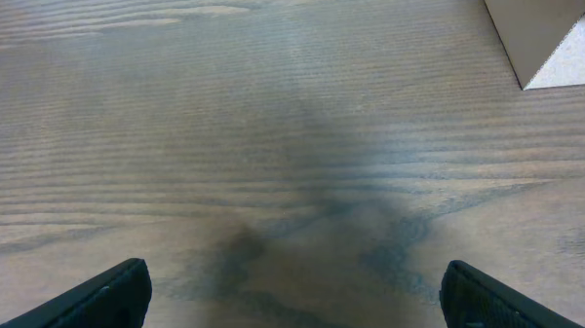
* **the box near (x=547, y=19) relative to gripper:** 144 mm right, 68 mm up and 123 mm forward.
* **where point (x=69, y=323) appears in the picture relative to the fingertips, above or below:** Below.
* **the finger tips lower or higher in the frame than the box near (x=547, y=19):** Lower.
